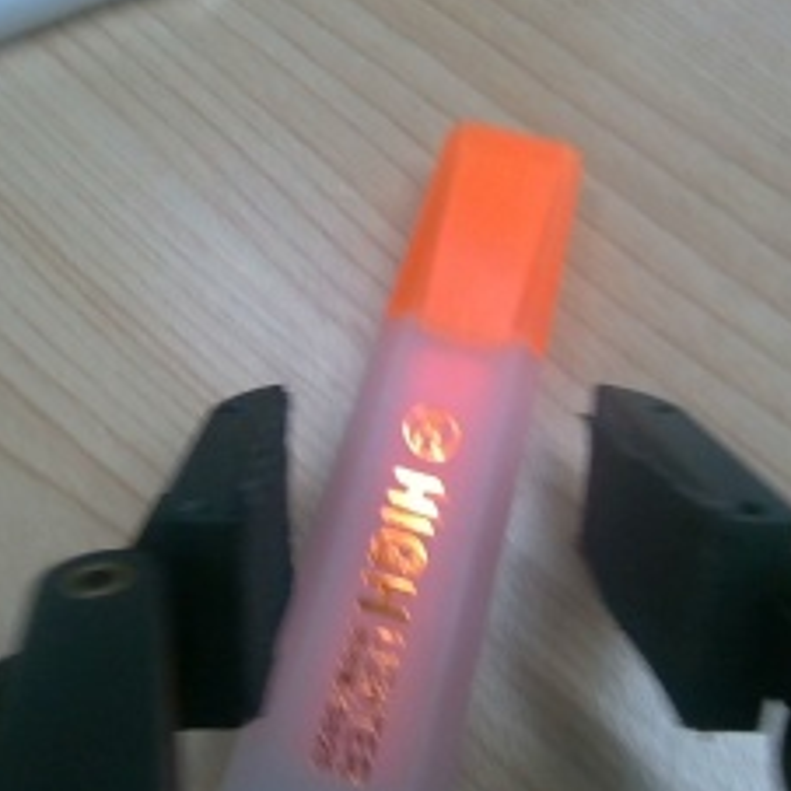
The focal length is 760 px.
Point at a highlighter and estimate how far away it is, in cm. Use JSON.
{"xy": [428, 544], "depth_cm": 9.5}
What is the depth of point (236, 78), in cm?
14.7
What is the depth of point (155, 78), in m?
0.147
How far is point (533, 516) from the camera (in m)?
0.111
